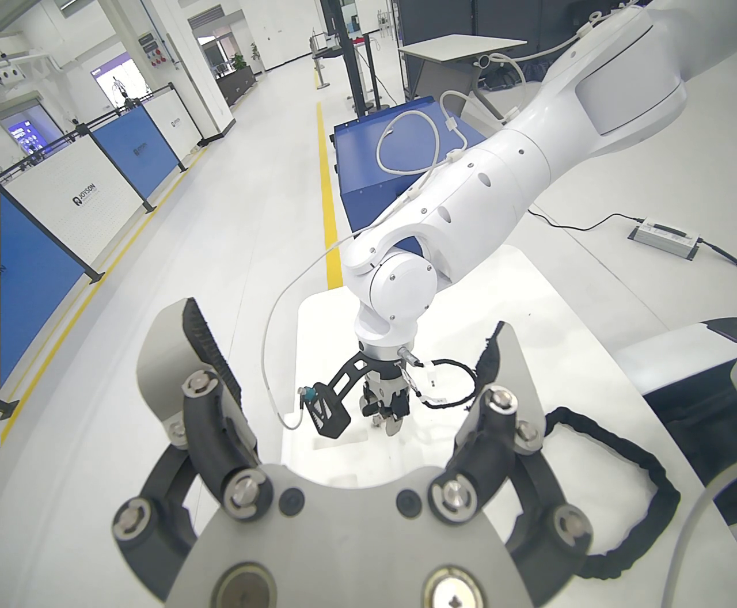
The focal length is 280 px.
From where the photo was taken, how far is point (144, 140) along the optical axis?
3.635 metres

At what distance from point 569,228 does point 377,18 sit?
650.0 cm

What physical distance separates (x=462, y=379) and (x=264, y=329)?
1.306 m

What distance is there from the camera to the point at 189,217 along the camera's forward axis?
3039 mm

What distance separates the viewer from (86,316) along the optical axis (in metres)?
2.248

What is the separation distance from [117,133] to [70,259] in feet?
6.178

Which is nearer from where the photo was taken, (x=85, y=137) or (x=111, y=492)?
(x=111, y=492)

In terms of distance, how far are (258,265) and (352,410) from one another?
1770 millimetres

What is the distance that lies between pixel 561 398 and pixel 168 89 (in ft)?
21.140

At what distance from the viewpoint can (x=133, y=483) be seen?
46.24 inches

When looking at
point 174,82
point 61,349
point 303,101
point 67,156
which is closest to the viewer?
point 61,349

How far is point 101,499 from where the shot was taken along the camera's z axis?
3.795 feet

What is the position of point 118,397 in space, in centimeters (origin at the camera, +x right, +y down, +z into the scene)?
(-136.9, 51.9, 154.4)

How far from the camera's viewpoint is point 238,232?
2.478 meters

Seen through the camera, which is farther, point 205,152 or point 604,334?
point 205,152

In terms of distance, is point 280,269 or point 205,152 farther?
point 205,152

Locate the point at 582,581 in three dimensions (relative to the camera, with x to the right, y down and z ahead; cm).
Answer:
(28.3, 33.4, 29.4)

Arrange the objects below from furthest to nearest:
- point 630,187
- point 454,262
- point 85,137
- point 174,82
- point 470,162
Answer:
point 174,82 → point 85,137 → point 630,187 → point 454,262 → point 470,162

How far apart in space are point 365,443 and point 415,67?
3865 millimetres

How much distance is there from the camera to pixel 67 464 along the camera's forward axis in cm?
132.1

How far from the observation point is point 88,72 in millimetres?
4072

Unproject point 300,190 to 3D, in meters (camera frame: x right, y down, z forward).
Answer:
(-0.508, -1.166, 2.689)

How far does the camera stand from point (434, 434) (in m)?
0.465
